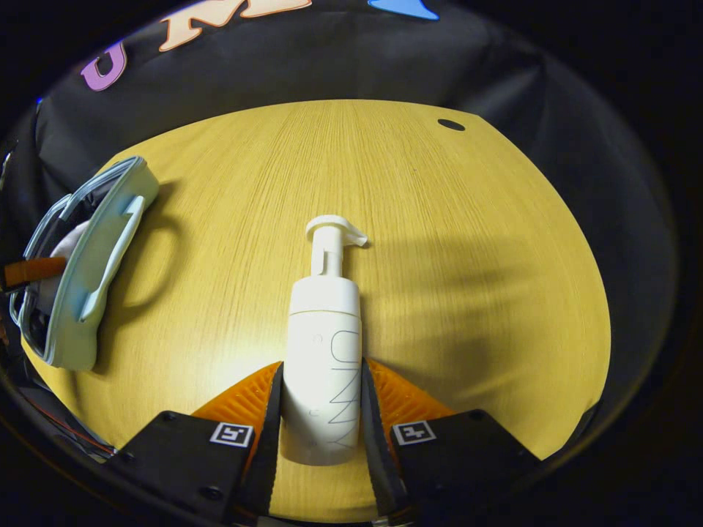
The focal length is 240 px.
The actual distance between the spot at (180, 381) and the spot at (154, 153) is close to 52.9 centimeters.
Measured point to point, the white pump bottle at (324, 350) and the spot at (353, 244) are 9.7 centimeters apart.
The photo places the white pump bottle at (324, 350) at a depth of 11.5 centimeters.
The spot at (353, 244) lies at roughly 18.1 centimeters from the camera.
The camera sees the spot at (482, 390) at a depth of 12.6 centimeters.
